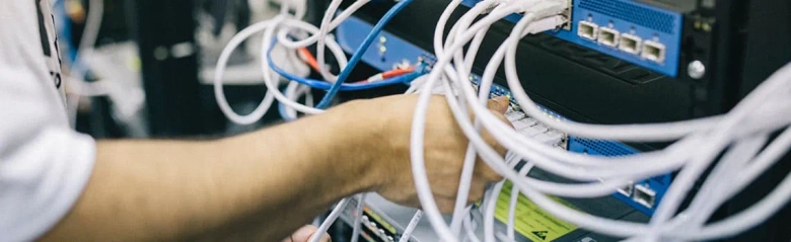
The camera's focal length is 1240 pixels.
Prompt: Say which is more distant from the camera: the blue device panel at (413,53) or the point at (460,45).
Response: blue device panel at (413,53)

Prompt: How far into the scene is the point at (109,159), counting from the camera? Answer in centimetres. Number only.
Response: 86.1

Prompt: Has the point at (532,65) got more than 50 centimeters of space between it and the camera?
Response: Yes

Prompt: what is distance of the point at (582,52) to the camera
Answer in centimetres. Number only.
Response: 98.7

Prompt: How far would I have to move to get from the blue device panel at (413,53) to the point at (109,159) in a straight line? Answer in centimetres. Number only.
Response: 39.7

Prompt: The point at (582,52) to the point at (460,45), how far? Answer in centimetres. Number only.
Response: 11.9

